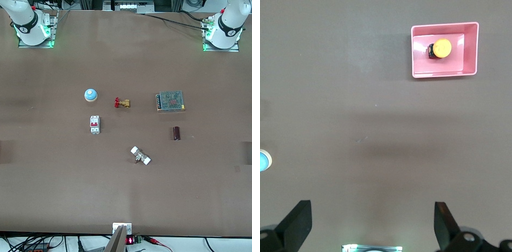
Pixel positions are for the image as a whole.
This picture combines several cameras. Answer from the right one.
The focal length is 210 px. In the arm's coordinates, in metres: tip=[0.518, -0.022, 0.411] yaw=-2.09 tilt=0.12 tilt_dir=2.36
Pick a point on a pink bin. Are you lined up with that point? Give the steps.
Pink bin: pixel (471, 54)
Where the gripper would land: (387, 117)
Gap right in the image ≈ 0.196 m
Gap up in the image ≈ 0.152 m
Image right, in the arm's axes = (cos(yaw), sin(yaw)) = (cos(-2.09), sin(-2.09)) = (-0.496, -0.868)
Image up, in the arm's axes = (-sin(yaw), cos(yaw)) = (0.868, -0.496)
Move = gap right * image right + gap up * image up = 0.196 * (-0.496, -0.868) + 0.152 * (0.868, -0.496) = (0.035, -0.246) m
Goal = tip + move = (0.518, -0.022) + (0.035, -0.246) = (0.553, -0.268) m
Length of the move = sqrt(0.035^2 + (-0.246)^2) = 0.248 m
Lined up (within 0.02 m)? 0.248 >= 0.02, so no
